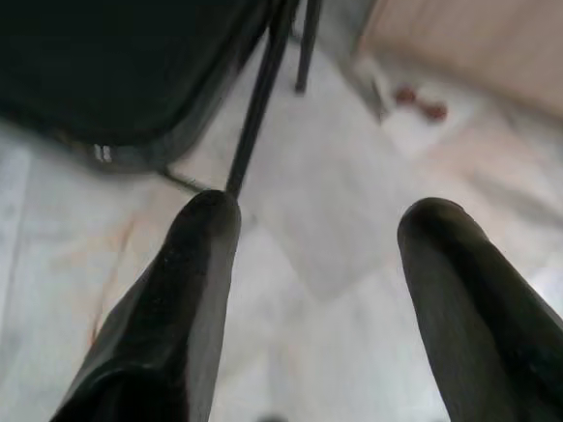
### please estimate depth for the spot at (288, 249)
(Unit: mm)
716 millimetres.

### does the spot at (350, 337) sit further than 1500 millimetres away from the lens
No.

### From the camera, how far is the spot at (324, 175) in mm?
784 millimetres.

